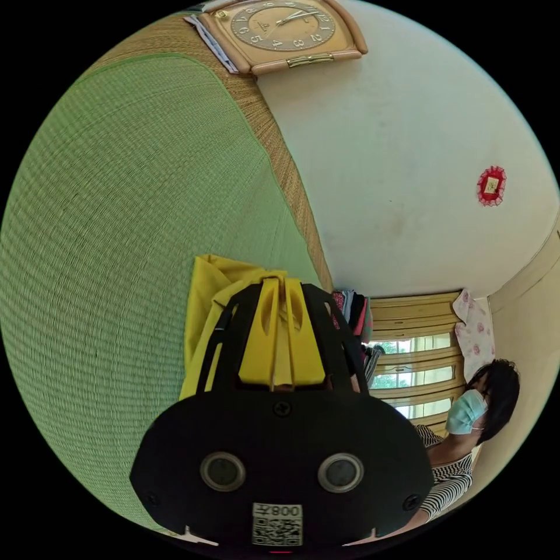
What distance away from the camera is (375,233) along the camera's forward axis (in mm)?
900

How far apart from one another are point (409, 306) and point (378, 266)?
0.914 metres

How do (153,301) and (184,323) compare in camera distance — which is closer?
(153,301)

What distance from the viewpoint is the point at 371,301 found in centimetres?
184.3

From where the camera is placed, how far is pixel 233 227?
0.254 m

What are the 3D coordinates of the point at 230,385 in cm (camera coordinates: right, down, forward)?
(-2.1, 4.1, 5.8)

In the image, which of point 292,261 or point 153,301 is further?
point 292,261

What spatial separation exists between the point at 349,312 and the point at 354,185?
3.459 ft

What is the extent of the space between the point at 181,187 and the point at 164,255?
9.0cm

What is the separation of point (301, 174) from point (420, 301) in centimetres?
196.7

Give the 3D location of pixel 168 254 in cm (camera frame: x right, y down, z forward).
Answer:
(-12.3, -3.2, 15.0)

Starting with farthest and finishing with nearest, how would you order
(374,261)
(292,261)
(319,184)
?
(374,261)
(319,184)
(292,261)

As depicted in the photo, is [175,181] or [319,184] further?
[319,184]

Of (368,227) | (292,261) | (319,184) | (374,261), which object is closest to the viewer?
(292,261)

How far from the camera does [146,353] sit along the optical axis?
0.115 meters

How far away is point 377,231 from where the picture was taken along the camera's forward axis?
0.886 metres

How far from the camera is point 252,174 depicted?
0.302 meters

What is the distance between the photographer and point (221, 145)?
214 mm

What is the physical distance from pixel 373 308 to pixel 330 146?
1789 millimetres

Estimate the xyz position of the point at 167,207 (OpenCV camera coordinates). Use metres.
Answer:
(-0.128, -0.086, 0.145)

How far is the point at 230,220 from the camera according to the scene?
9.63 inches

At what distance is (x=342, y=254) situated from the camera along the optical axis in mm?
1154

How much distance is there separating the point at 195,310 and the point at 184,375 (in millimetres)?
80
